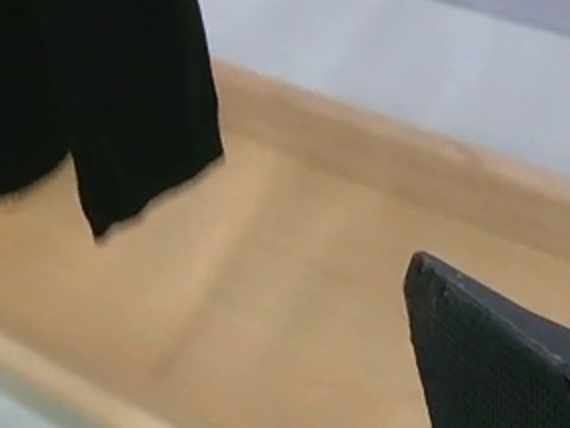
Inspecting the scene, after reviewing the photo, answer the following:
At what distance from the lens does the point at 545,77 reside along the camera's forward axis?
0.570 m

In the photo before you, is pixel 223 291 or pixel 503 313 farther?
pixel 223 291

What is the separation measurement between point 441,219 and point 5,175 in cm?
28.4

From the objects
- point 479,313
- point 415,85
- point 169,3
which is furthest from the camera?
point 415,85

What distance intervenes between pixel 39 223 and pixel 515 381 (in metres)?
0.419

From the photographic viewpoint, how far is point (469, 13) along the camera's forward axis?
24.05 inches

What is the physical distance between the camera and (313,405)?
16.48 inches

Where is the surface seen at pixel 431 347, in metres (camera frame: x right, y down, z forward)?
(0.025, 0.023, 0.141)

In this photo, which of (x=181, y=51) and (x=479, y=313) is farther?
(x=181, y=51)

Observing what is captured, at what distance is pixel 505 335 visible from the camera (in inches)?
4.30

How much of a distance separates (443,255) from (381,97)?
0.137m

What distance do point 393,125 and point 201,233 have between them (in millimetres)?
132

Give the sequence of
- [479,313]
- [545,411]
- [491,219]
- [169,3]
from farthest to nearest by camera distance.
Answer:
[491,219] > [169,3] > [479,313] > [545,411]

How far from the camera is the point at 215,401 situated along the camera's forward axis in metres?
0.417

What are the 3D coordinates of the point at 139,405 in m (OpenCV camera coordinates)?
(-0.078, 0.101, 0.415)

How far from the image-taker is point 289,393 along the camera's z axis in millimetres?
422

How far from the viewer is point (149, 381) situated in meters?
0.423

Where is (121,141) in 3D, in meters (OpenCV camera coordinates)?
(-0.058, -0.026, 0.269)

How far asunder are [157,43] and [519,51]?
1.303 ft

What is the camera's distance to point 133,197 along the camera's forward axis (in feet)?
0.948

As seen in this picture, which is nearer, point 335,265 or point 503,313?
point 503,313

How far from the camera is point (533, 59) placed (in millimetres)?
581

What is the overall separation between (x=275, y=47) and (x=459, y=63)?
0.134 m
